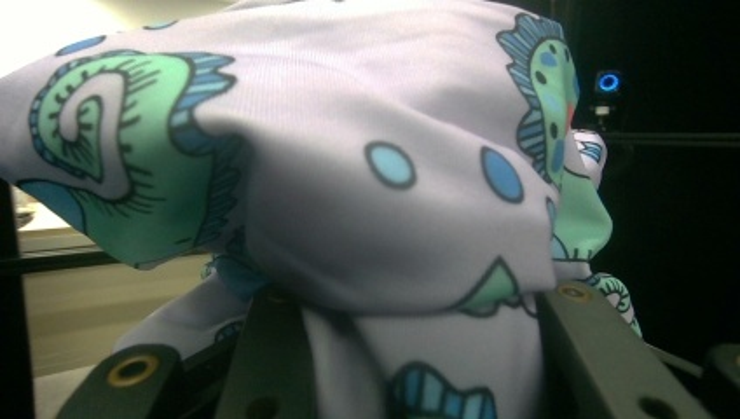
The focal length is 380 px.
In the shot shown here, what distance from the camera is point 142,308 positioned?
1.288 m

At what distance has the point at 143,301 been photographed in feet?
4.226

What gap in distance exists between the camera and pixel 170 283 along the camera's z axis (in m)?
1.317

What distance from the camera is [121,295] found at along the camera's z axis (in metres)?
1.259

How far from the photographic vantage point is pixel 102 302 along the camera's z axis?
123.7cm
